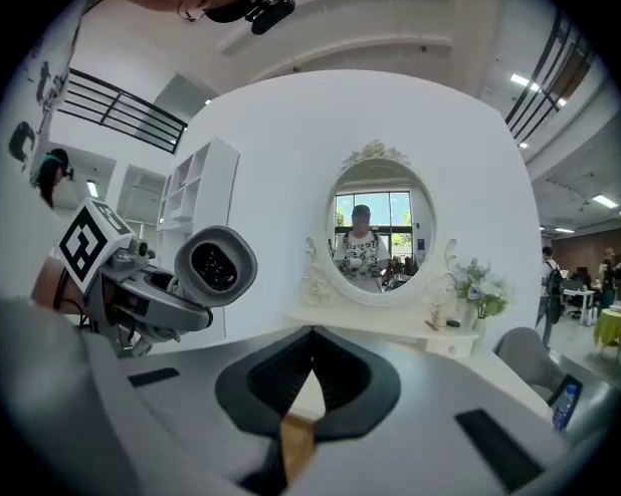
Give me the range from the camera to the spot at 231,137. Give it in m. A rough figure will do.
Around 1.17 metres.
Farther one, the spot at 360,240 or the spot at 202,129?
The spot at 202,129.
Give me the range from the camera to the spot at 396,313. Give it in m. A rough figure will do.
Around 0.52 metres.
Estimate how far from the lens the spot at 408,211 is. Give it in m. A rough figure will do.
Around 0.56 metres.
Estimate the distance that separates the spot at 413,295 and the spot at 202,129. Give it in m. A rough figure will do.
Around 2.97 metres.
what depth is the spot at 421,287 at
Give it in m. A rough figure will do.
Around 0.49 metres.
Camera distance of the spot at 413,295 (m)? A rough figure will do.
Around 0.50 metres.
